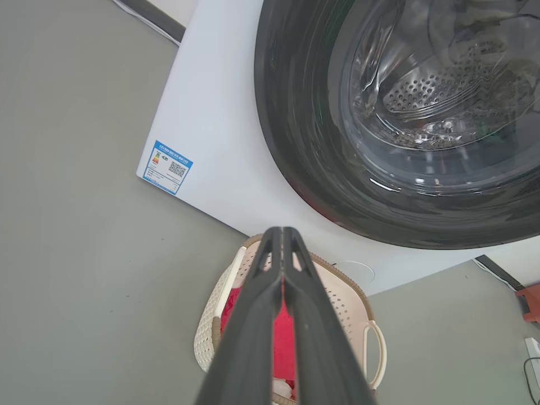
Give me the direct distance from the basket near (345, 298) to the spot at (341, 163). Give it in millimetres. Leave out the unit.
292
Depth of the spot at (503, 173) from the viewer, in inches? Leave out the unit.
14.3
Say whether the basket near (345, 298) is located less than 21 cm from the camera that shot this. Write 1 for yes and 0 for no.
0
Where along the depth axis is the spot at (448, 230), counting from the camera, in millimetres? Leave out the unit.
390
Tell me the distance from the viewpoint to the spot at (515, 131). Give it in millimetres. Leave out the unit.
338
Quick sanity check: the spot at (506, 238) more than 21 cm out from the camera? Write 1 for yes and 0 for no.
1
